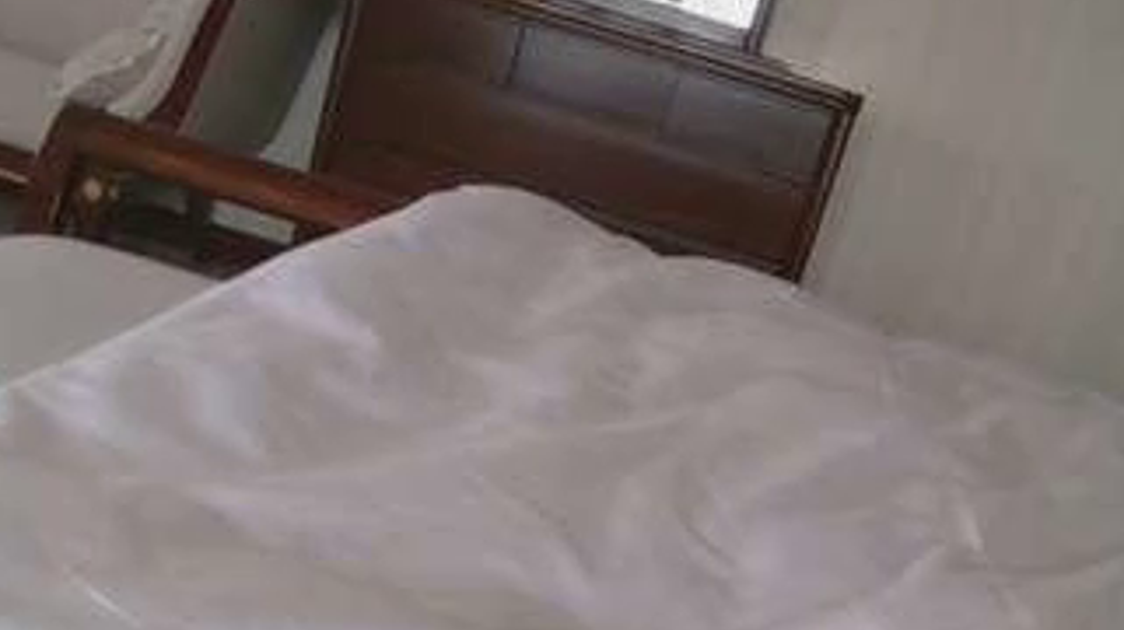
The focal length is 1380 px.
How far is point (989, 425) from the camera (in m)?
1.155
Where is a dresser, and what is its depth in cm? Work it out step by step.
Location: (698, 148)
Edge pixels: (337, 63), (836, 176)
Span in pixels = sqrt((836 - 337)^2 + (176 - 63)^2) = 512 px
Physical span: about 114.8 cm
Depth = focal length * physical span / span in pixels = 1380 * 114.8 / 512 = 309.4 cm
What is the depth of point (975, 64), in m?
3.423
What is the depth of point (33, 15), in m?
3.490
